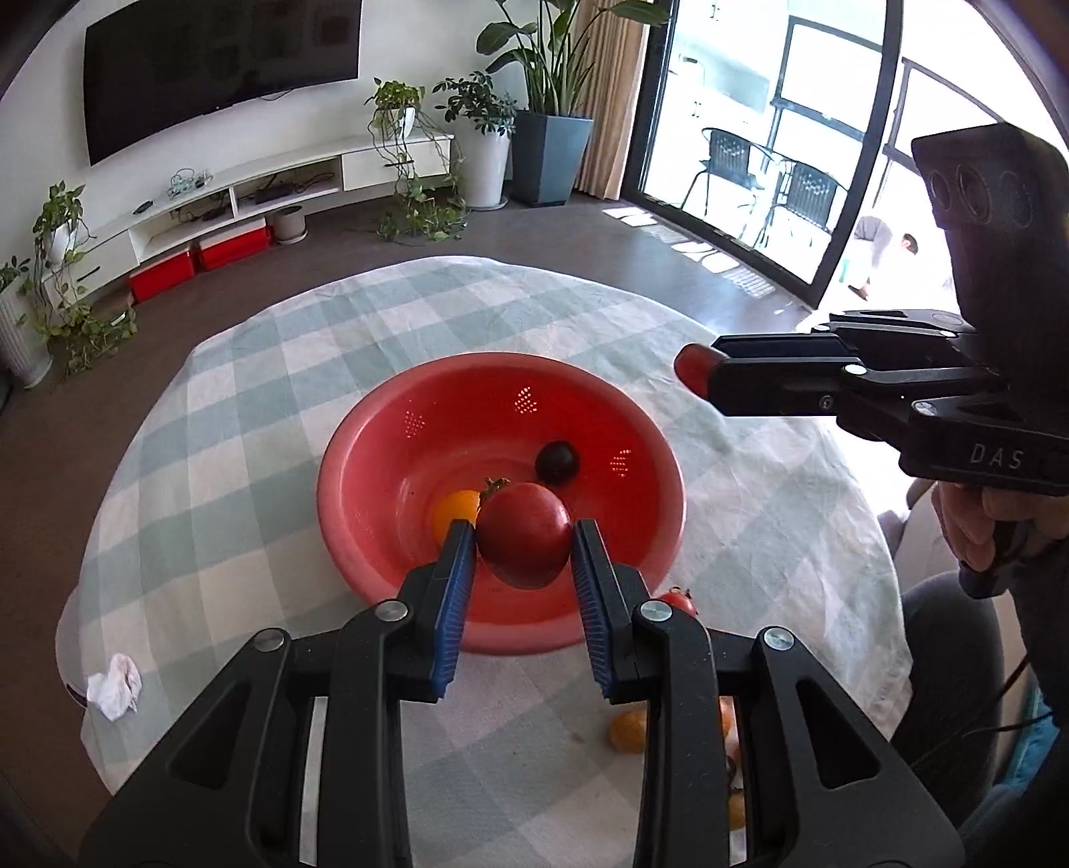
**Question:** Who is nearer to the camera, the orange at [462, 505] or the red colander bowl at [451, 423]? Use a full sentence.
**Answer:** Of the orange at [462, 505] and the red colander bowl at [451, 423], nearest the camera position is the orange.

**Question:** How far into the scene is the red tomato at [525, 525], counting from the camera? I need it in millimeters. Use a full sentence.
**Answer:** Relative to the camera, the red tomato at [525, 525] sits at a depth of 114 millimeters.

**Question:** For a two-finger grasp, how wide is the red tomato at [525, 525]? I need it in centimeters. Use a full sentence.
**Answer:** The red tomato at [525, 525] is approximately 3 centimeters in width.

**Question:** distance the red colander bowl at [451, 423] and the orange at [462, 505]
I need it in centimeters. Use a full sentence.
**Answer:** The distance separating the red colander bowl at [451, 423] and the orange at [462, 505] is roughly 8 centimeters.

